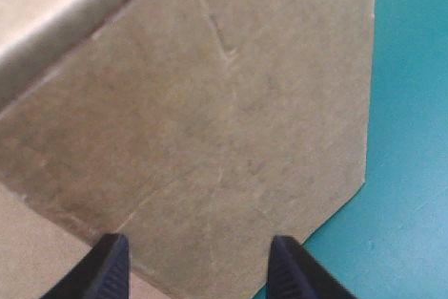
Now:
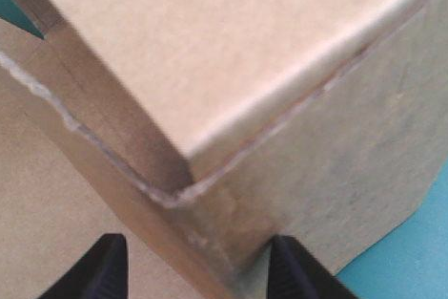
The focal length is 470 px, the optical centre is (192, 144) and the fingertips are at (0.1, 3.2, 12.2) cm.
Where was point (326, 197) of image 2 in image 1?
[202, 163]
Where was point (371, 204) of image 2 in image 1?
[287, 177]
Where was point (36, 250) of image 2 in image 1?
[7, 269]
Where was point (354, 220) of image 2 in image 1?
[272, 193]
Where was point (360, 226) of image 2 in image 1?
[289, 202]
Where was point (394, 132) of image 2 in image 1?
[257, 94]
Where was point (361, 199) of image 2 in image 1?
[266, 169]
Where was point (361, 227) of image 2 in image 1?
[291, 203]
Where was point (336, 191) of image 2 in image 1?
[215, 157]
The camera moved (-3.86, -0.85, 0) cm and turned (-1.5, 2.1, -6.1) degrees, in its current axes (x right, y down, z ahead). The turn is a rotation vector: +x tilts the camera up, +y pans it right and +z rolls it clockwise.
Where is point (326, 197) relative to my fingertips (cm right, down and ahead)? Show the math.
Same point in image 1: (202, 163)
Lens distortion: small
Corrected for the turn = (202, 163) rotated by (1.5, -2.1, 6.1) degrees = (183, 151)
Shift in x = 183 - 326 = -143 px
Pixels from centre = 183 - 192 = -9 px
Depth = (focal length * move right - pixels from centre * move ahead) / shift = (470 * (-3.86) - (-9) * 0) / (-143) = (-1814.2 - 0) / (-143) = -1814.2 / (-143) = 12.7 cm
Right of the camera = (x - centre x) * depth / focal length = (326 - 192) * 12.7 / 470 = 3.6 cm
Down from the camera = (y - centre y) * depth / focal length = (197 - 144) * 12.7 / 470 = 1.4 cm
Offset = (right, down, depth) - fingertips = (3.6, 1.4, 12.7) - (0.1, 3.2, 12.2) = (3.5, -1.8, 0.5) cm
If I closed now, would that point be between the fingertips? maybe
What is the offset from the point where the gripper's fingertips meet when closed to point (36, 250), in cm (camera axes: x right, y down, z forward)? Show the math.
Same point in image 1: (7, 269)
Lens distortion: small
Corrected for the turn = (7, 269) rotated by (1.5, -2.1, 6.1) degrees = (-24, 236)
Shift in x = -24 - 36 = -60 px
Pixels from centre = -24 - 192 = -216 px
Depth = (focal length * move right - pixels from centre * move ahead) / shift = (470 * (-3.86) - (-216) * 0) / (-60) = (-1814.2 - 0) / (-60) = -1814.2 / (-60) = 30.2 cm
Right of the camera = (x - centre x) * depth / focal length = (36 - 192) * 30.2 / 470 = -10.0 cm
Down from the camera = (y - centre y) * depth / focal length = (250 - 144) * 30.2 / 470 = 6.8 cm
Offset = (right, down, depth) - fingertips = (-10.0, 6.8, 30.2) - (0.1, 3.2, 12.2) = (-10.1, 3.6, 18.0) cm
If I closed now, would that point be between the fingertips? no
